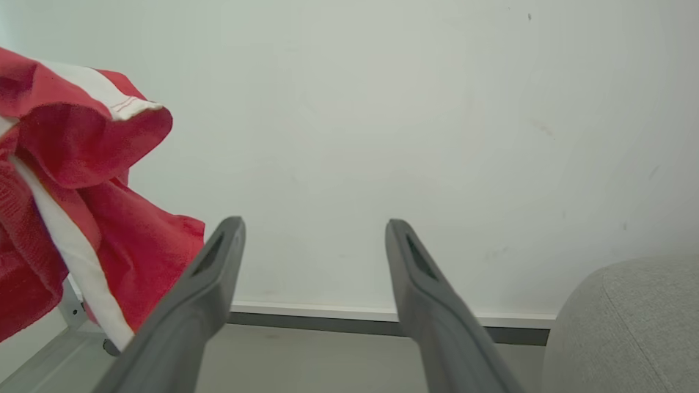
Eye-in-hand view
**Question:** What's the distance from my viewpoint to the spot at pixel (301, 306)? I need it in metres. Round it. Digits only.
**Answer:** 0.82

**Question:** Along the viewing direction, how far away is the spot at pixel (557, 268)? I need it in metres. Round it. Digits only.
**Answer:** 0.66

**Question:** How far away does the spot at pixel (454, 374) sit from the point where this was shot? I need it in metres. Round it. Digits only.
**Answer:** 0.07

**Question:** what depth is the spot at pixel (681, 362) at
I need it in metres. Round it. Digits only.
**Answer:** 0.28

